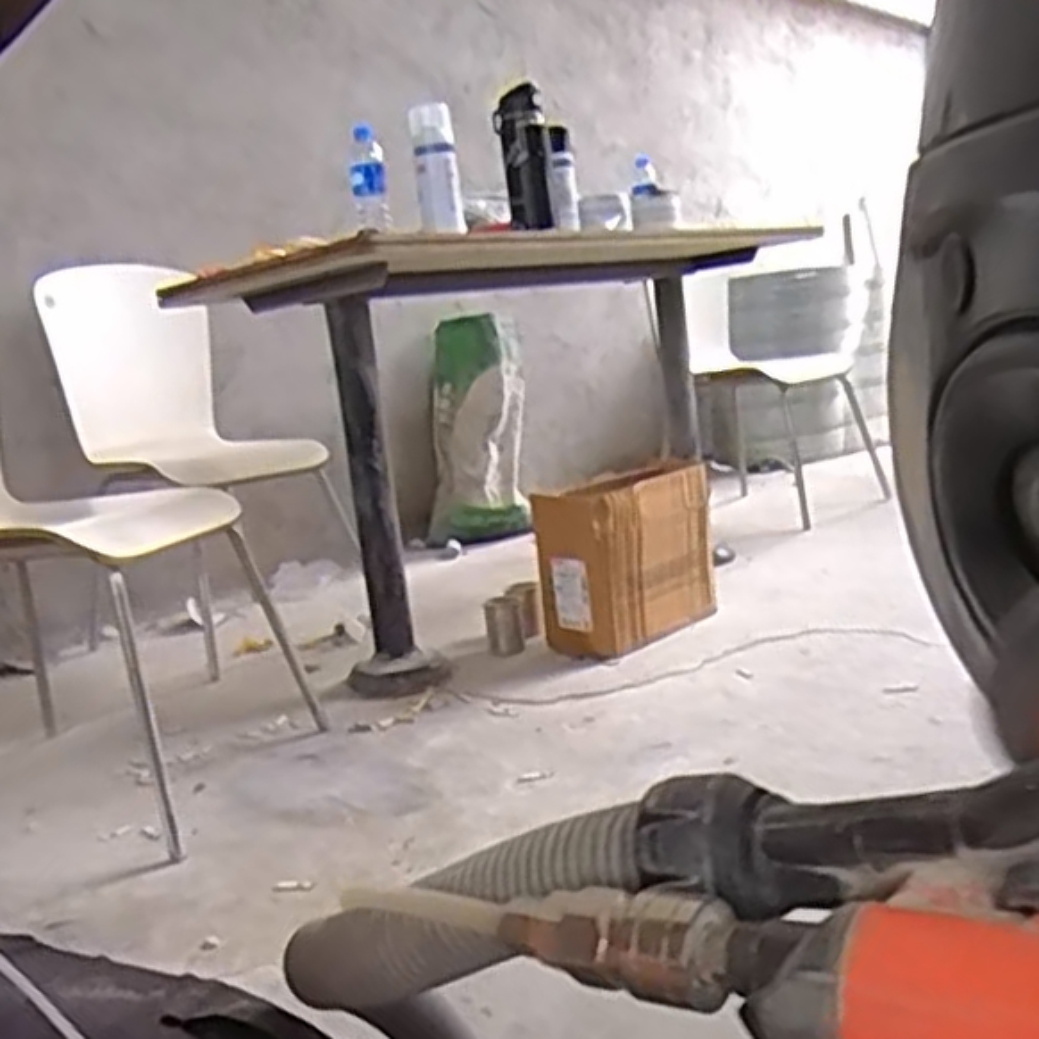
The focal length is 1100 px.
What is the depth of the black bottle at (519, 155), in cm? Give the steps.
Edges: (513, 86), (538, 230)
Physical span ≈ 23.5 cm
Span in the image = √((538 − 513)² + (230 − 86)²) = 146 px
Depth = focal length × physical span ÷ span in the image = 1100 × 23.5 ÷ 146 = 177.1 cm
